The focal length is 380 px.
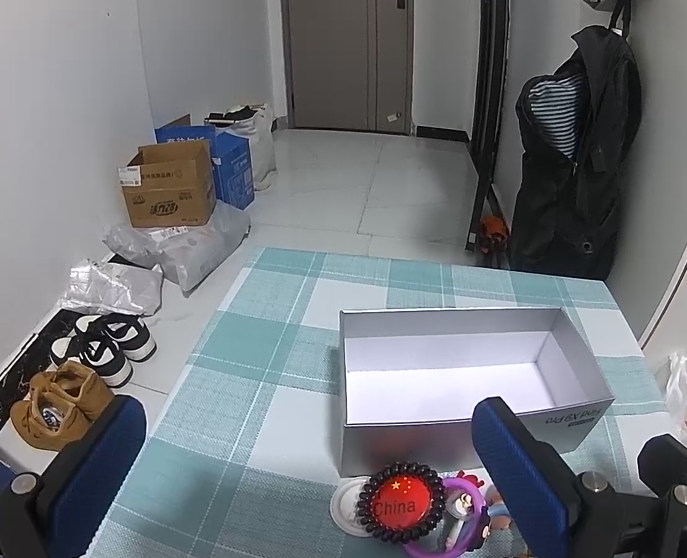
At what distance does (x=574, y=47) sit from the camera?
0.651 metres

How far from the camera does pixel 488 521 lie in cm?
17.0

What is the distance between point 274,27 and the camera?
2090 mm

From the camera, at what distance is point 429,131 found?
95.18 inches

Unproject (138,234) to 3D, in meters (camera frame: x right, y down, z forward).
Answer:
(-0.614, -0.141, 1.033)

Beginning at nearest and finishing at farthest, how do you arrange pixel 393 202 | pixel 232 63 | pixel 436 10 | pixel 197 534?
pixel 197 534
pixel 393 202
pixel 232 63
pixel 436 10

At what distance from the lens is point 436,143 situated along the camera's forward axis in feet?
7.723

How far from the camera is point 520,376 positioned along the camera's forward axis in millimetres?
295

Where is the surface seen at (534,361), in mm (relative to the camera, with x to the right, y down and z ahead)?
(172, 71, 305)

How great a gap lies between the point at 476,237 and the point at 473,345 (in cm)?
98.7

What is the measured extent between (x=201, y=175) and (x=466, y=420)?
1063 millimetres

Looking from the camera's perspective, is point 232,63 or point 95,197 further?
point 232,63

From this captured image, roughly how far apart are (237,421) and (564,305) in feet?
1.154

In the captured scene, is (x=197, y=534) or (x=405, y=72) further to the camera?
(x=405, y=72)

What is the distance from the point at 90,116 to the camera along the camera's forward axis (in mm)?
870

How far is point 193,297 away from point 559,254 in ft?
3.046

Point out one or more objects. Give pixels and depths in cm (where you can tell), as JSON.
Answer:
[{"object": "open grey box", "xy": [469, 368], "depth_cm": 30.3}, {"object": "black coil band", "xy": [399, 503]}]

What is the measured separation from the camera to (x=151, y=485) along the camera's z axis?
20.4 cm
